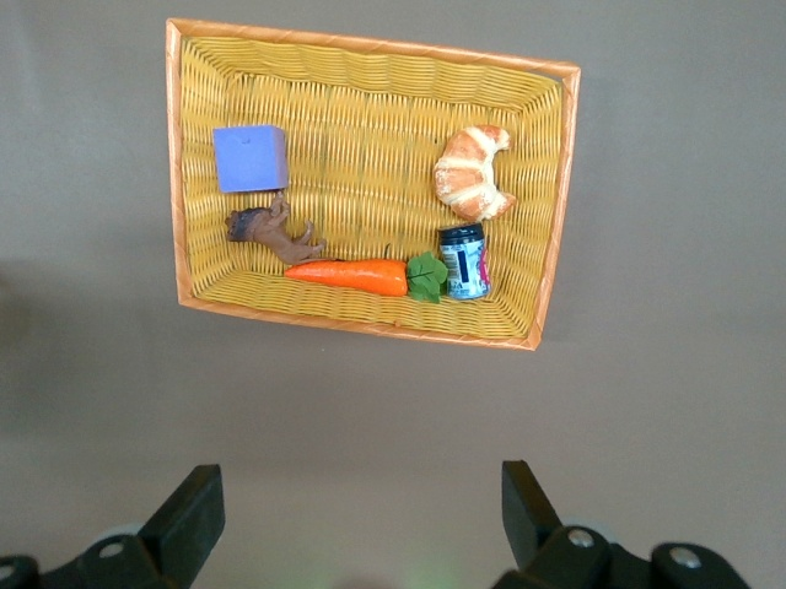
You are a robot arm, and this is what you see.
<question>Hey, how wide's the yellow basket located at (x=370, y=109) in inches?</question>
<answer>15.4</answer>
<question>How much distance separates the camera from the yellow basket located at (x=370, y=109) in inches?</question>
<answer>20.2</answer>
